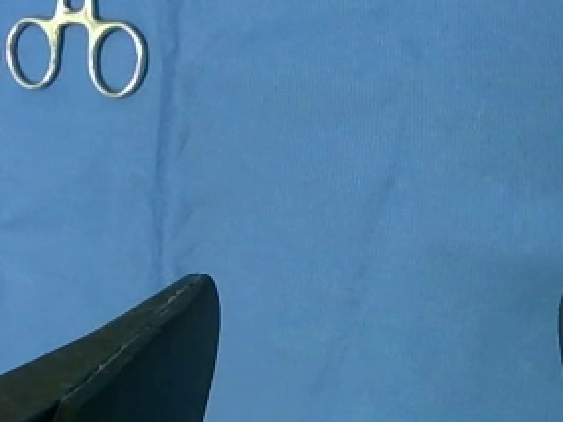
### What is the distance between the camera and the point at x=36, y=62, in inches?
13.8 inches.

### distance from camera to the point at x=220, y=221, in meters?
0.317 meters.

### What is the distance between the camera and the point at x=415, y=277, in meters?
0.282 meters.

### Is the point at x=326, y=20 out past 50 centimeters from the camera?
No.

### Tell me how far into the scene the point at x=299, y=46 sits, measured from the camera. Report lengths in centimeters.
29.1 centimeters.

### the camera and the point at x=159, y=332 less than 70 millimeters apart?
No.

